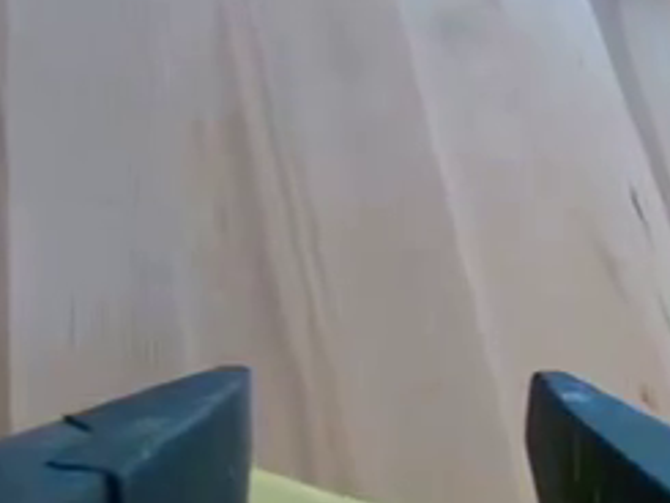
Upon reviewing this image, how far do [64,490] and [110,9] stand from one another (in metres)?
0.25

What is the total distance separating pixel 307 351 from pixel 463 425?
5.0 centimetres

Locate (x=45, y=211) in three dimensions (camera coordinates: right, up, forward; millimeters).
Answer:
(-80, 11, 244)

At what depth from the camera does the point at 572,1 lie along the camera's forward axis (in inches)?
14.22

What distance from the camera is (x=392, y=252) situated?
0.905 feet

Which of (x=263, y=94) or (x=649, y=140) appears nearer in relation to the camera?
(x=263, y=94)

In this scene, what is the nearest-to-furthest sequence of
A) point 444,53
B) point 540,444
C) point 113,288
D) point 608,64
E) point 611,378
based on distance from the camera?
point 540,444 → point 113,288 → point 611,378 → point 444,53 → point 608,64

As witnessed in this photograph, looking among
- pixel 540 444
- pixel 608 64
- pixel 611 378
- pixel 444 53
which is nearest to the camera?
pixel 540 444

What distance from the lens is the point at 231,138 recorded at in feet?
0.90

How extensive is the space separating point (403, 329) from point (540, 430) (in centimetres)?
16.3

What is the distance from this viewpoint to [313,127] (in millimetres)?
288

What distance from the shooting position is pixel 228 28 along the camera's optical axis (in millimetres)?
295

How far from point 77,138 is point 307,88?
0.08 metres

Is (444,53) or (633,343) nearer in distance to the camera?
(633,343)

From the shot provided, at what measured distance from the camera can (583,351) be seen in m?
0.28

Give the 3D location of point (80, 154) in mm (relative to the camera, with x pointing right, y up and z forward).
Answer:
(-74, 28, 256)

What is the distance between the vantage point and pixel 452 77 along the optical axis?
0.32m

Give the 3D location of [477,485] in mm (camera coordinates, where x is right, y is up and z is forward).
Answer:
(40, -66, 249)

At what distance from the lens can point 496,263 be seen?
287 mm

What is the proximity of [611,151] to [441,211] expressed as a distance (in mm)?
81

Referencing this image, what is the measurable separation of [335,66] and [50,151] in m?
0.10

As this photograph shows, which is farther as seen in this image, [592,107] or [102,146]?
[592,107]

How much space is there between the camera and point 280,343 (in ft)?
0.82
